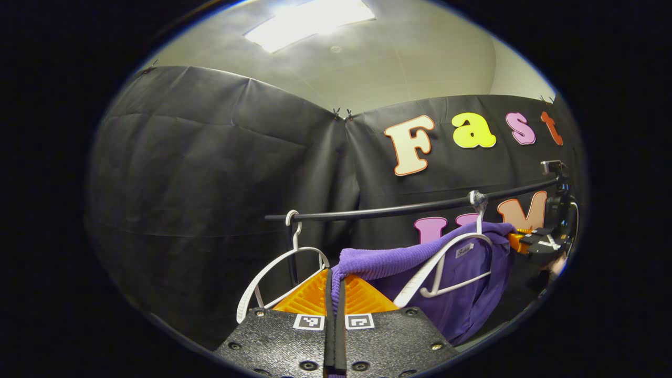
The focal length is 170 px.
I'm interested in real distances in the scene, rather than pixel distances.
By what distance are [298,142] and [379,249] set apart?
671 millimetres

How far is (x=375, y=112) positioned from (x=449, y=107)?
45.7 cm

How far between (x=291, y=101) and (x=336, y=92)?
4.482 feet

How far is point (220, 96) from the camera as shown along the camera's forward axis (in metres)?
0.399

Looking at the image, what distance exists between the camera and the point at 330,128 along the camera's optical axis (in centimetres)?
86.2

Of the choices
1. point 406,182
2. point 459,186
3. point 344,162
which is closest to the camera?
point 459,186

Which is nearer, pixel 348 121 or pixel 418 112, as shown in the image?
pixel 418 112

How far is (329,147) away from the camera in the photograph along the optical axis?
0.815 m

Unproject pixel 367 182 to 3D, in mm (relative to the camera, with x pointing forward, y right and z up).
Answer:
(863, 169, 55)

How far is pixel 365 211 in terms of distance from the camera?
0.913 ft

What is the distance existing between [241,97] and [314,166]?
45.3cm

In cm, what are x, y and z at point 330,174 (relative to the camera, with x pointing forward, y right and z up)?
(77.2, -2.0, 9.0)

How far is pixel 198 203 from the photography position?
13.17 inches

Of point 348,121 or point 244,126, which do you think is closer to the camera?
point 244,126

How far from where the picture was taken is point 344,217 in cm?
28.7

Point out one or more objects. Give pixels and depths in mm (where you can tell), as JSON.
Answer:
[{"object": "purple garment", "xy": [465, 308]}, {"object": "empty white hanger", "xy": [283, 268]}, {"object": "black rail", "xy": [399, 210], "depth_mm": 261}]

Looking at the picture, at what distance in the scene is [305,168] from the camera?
66.3cm

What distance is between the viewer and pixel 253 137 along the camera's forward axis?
1.637ft
